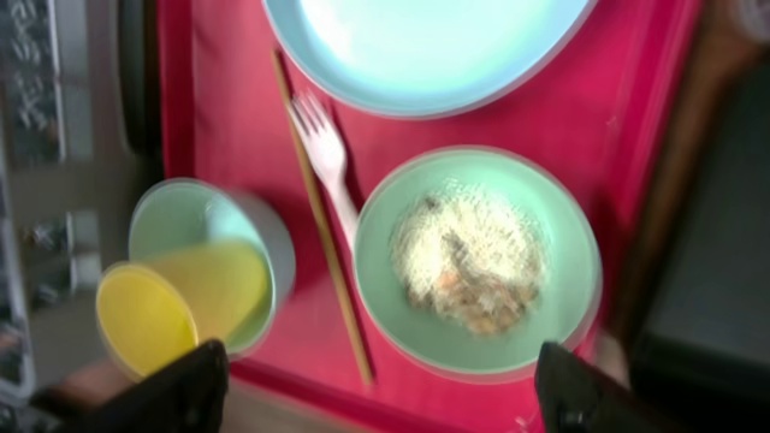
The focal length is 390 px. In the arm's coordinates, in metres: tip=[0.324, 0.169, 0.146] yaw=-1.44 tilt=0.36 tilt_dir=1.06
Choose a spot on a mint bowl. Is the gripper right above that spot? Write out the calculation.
Mint bowl: at (472, 359)
Spot straight below the gripper: (452, 228)
Gap right in the picture ≈ 0.017 m
Gap up in the picture ≈ -0.071 m
Picture right, in the arm's axes = (cos(yaw), sin(yaw)) = (cos(-1.44), sin(-1.44)) = (0.130, -0.991)
Picture up, in the arm's axes = (-sin(yaw), cos(yaw)) = (0.991, 0.130)
Move = gap right × picture right + gap up × picture up = 0.017 × (0.130, -0.991) + (-0.071) × (0.991, 0.130) = (-0.068, -0.026) m
New position = tip + move = (0.324, 0.169) + (-0.068, -0.026) = (0.256, 0.143) m
Distance to move = √((-0.068)² + (-0.026)²) = 0.073 m
Lined up (within 0.02 m)? 0.073 ≥ 0.02, so no
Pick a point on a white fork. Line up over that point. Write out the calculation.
White fork: at (325, 148)
Spot straight below the gripper: (452, 228)
Gap right in the picture ≈ -0.083 m
Gap up in the picture ≈ 0.042 m
Picture right, in the arm's axes = (cos(yaw), sin(yaw)) = (cos(-1.44), sin(-1.44)) = (0.130, -0.991)
Picture up, in the arm's axes = (-sin(yaw), cos(yaw)) = (0.991, 0.130)
Move = gap right × picture right + gap up × picture up = -0.083 × (0.130, -0.991) + 0.042 × (0.991, 0.130) = (0.031, 0.088) m
New position = tip + move = (0.324, 0.169) + (0.031, 0.088) = (0.355, 0.257) m
Distance to move = √(0.031² + 0.088²) = 0.093 m
Lined up before the move (within 0.02 m)? 0.093 ≥ 0.02, so no
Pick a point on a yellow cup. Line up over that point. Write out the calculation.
Yellow cup: at (175, 283)
Spot straight below the gripper: (452, 228)
Gap right in the picture ≈ -0.143 m
Gap up in the picture ≈ -0.030 m
Picture right, in the arm's axes = (cos(yaw), sin(yaw)) = (cos(-1.44), sin(-1.44)) = (0.130, -0.991)
Picture up, in the arm's axes = (-sin(yaw), cos(yaw)) = (0.991, 0.130)
Move = gap right × picture right + gap up × picture up = -0.143 × (0.130, -0.991) + (-0.030) × (0.991, 0.130) = (-0.048, 0.138) m
New position = tip + move = (0.324, 0.169) + (-0.048, 0.138) = (0.276, 0.307) m
Distance to move = √((-0.048)² + 0.138²) = 0.146 m
Lined up before the move (within 0.02 m)? 0.146 ≥ 0.02, so no
